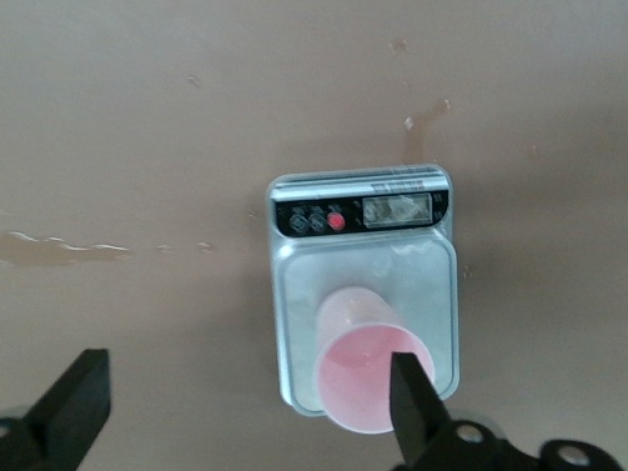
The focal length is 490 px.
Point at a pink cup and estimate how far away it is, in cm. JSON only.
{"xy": [355, 402], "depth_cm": 32.2}
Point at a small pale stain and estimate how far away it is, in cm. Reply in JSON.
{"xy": [16, 249], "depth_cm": 39.5}
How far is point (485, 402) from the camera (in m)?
0.446
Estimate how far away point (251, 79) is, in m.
0.379
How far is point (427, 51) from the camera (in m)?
0.381
